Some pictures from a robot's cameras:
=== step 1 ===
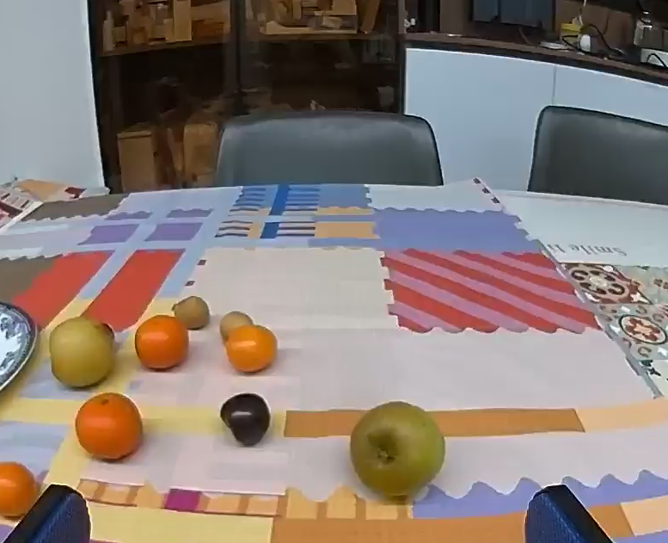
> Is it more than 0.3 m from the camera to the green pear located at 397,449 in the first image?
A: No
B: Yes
A
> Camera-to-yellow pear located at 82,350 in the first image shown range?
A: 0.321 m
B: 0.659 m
A
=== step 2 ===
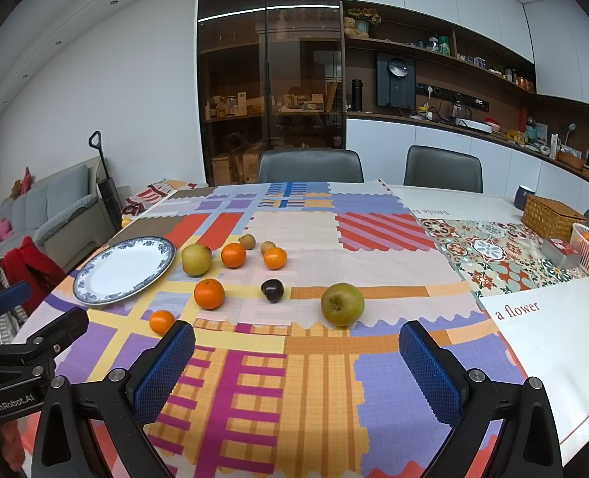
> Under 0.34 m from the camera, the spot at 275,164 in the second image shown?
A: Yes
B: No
B
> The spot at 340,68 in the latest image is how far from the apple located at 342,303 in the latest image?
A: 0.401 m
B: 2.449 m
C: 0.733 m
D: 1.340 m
D
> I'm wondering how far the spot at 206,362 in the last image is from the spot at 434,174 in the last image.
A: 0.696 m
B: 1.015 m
B
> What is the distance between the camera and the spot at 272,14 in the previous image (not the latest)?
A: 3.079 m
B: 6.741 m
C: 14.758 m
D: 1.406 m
D
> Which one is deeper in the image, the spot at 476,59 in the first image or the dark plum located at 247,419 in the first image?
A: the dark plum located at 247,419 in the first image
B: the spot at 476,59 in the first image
B
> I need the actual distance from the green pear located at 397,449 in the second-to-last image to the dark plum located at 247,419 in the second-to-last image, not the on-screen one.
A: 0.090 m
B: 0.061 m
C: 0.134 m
A
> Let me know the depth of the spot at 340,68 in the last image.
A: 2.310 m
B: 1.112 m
B
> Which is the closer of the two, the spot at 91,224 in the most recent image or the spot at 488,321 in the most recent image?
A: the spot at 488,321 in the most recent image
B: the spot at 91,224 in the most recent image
A
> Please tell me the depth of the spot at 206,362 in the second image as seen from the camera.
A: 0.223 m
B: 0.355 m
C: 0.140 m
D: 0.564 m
A
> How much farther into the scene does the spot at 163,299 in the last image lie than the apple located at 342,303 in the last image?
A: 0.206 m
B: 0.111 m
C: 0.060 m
C
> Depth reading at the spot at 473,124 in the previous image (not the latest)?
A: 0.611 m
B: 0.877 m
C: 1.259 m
C
